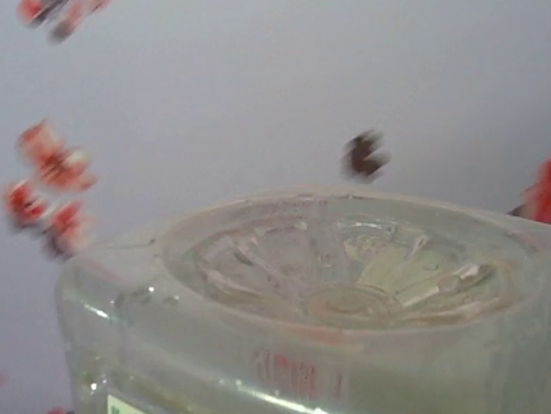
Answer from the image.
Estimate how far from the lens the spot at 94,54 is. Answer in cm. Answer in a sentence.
Relative to the camera, the spot at 94,54 sits at a depth of 43.7 cm.

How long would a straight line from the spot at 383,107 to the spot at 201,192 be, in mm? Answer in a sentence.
In the real scene, the spot at 383,107 and the spot at 201,192 are separated by 179 mm, point to point.

